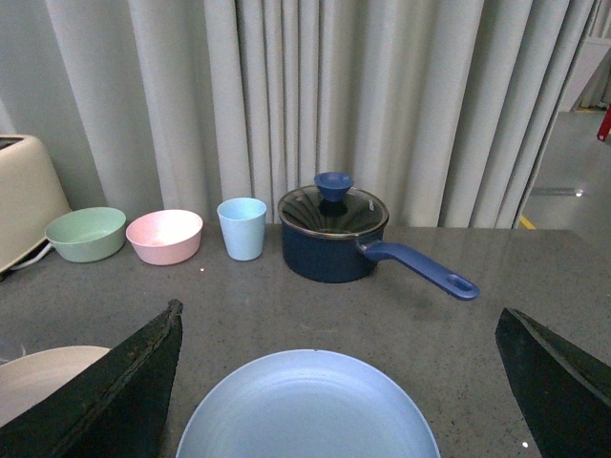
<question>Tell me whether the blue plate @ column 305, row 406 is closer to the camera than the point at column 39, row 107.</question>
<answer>Yes.</answer>
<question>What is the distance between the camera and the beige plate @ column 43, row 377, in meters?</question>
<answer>0.391 meters.</answer>
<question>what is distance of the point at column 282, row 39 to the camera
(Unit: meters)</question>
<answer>0.557 meters.</answer>
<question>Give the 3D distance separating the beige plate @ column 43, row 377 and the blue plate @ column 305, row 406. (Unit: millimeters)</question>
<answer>274 millimeters.</answer>
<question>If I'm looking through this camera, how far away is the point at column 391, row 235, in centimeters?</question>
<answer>70.4 centimeters.</answer>
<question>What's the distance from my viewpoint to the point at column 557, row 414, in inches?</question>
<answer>3.1 inches.</answer>
